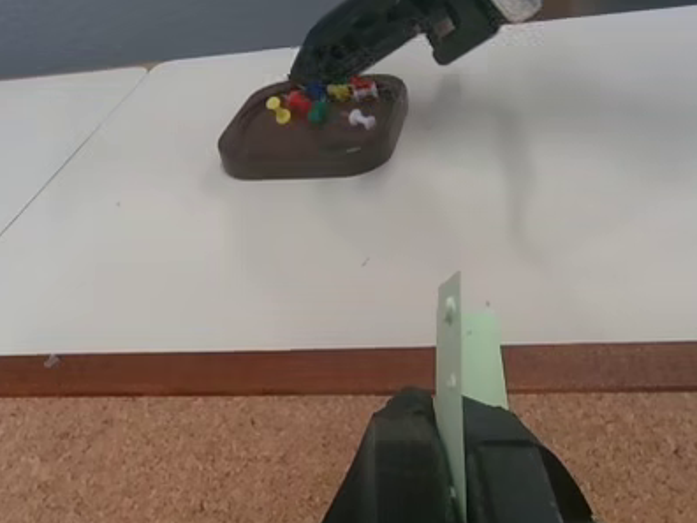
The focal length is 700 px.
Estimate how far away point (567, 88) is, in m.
0.36
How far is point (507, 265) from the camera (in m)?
0.26
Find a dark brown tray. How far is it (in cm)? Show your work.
Location: (259, 148)
Endpoints: (221, 136), (402, 122)
Size in the image = √((402 − 221)² + (136 − 122)²) = 182 px
Actual size ≈ 9.2 cm
Distance from the camera = focal length × actual size / size in the image = 700 × 9.2 / 182 = 35.4 cm
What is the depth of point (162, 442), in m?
0.20
